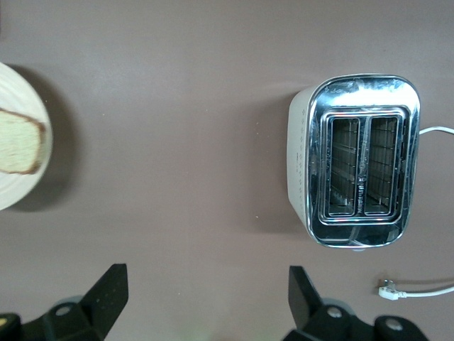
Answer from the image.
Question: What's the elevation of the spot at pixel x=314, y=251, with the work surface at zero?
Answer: Its height is 0 mm.

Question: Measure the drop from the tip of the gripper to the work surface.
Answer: The tips are 416 mm up.

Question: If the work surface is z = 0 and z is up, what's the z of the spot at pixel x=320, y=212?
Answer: Its height is 179 mm.

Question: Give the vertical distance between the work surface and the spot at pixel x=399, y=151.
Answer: Its height is 182 mm.

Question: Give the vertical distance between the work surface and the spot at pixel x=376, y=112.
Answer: It's 185 mm up.

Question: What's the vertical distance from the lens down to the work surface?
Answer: It's 566 mm up.

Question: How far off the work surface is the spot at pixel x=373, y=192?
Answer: It's 150 mm up.

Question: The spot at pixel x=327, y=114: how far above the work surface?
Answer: It's 183 mm up.

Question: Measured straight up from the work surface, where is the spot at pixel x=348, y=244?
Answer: Its height is 176 mm.

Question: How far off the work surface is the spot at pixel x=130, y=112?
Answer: Its height is 0 mm.

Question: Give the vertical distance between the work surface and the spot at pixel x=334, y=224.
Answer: Its height is 179 mm.

